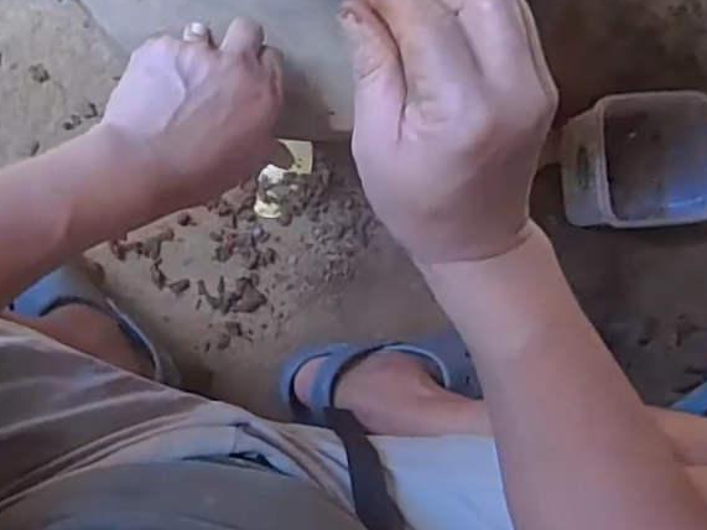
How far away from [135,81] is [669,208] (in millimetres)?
629

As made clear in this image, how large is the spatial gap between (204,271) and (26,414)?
0.333 metres

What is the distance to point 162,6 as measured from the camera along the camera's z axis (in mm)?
486

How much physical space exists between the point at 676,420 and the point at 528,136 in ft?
0.863

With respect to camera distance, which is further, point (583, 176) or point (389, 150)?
point (583, 176)

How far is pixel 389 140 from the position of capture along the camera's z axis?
0.328 meters

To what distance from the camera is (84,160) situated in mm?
361

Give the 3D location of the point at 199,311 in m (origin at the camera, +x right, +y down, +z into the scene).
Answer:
(-0.165, 0.050, 0.754)

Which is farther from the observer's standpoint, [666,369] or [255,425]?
[666,369]

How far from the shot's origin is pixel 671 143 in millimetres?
823

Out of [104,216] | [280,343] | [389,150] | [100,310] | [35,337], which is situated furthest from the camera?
[280,343]

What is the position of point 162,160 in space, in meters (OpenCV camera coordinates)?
(-0.104, -0.057, 0.386)

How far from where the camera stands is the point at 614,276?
85.9 centimetres

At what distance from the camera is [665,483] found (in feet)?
1.248

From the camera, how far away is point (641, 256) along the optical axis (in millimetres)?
858

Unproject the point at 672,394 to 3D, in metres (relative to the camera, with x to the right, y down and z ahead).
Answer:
(0.334, 0.139, 0.820)

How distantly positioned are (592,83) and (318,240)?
1.106 feet

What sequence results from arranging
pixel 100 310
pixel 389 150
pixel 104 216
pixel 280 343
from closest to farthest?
pixel 389 150 → pixel 104 216 → pixel 100 310 → pixel 280 343

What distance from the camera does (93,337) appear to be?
24.42 inches

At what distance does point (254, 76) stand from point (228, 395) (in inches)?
17.11

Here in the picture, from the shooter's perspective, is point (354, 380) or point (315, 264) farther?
point (315, 264)

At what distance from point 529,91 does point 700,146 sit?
57.1 centimetres

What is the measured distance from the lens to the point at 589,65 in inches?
32.55
